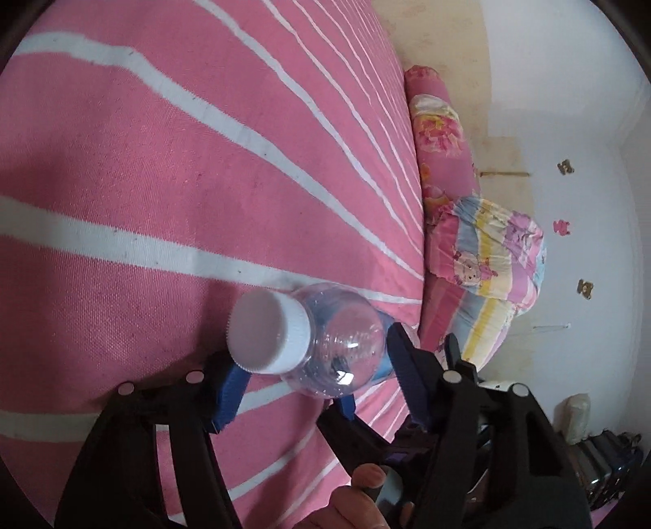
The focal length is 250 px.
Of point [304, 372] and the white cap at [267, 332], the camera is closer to the white cap at [267, 332].
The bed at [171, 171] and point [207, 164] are 1.9 cm apart.
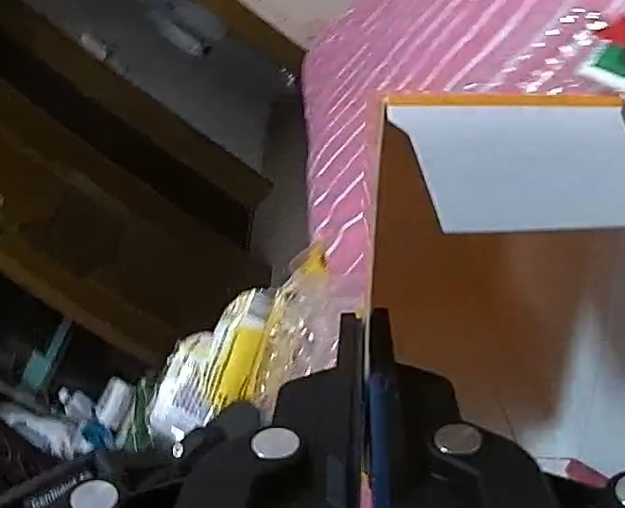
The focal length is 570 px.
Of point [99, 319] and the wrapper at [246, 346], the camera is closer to the wrapper at [246, 346].
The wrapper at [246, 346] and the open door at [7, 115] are 187.2 cm apart.
